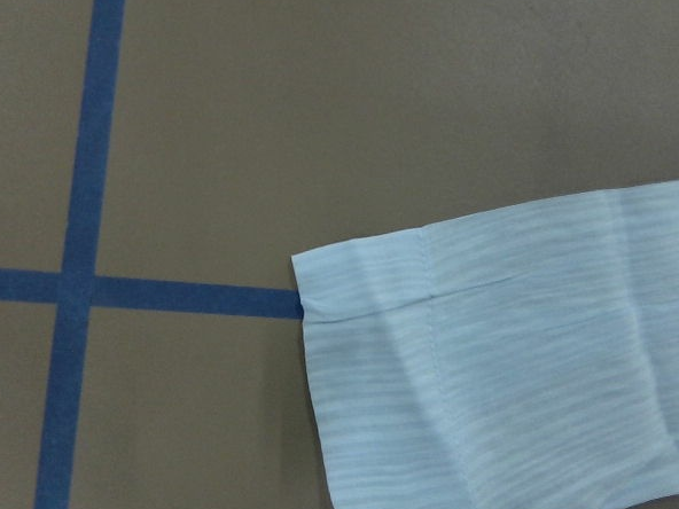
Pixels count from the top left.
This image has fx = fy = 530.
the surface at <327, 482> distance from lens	18.0 centimetres.
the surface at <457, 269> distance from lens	19.9 centimetres.
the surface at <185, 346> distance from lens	17.5 centimetres.
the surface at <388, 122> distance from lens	20.0 centimetres.
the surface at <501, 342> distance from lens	20.0 centimetres.
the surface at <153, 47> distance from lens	18.2 centimetres.
